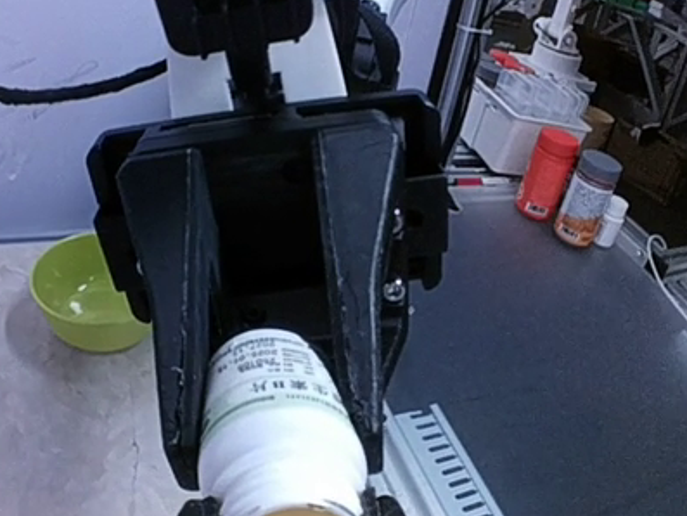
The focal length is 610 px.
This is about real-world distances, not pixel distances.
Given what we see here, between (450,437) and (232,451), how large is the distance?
15.06 inches

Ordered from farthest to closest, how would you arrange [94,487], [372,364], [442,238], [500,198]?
[500,198] → [94,487] → [442,238] → [372,364]

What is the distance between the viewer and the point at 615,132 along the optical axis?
2981mm

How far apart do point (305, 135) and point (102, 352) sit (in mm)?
356

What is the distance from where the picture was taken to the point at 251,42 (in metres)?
0.132

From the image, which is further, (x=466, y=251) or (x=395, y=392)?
(x=466, y=251)

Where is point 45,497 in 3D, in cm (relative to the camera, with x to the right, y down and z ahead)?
(-18.2, 15.4, 33.2)

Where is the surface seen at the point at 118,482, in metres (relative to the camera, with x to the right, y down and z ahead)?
(-0.141, 0.146, 0.357)

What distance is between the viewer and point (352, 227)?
124mm

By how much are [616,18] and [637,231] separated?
334.5cm

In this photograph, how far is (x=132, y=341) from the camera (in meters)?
0.437

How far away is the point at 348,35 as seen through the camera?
23.1 cm

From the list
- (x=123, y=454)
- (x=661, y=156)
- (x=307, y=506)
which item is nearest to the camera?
(x=307, y=506)

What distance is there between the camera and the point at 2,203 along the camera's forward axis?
0.577 meters

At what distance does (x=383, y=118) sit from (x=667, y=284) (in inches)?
25.98

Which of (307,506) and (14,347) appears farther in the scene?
(14,347)

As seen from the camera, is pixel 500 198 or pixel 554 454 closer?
pixel 554 454

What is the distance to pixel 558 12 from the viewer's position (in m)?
1.167

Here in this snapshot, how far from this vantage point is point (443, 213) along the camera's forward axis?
0.171 m

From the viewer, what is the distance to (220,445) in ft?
0.298

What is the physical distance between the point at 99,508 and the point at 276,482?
0.318 metres

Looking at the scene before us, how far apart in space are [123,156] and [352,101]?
2.58 inches

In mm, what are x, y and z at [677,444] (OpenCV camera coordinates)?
(297, 166, 471)
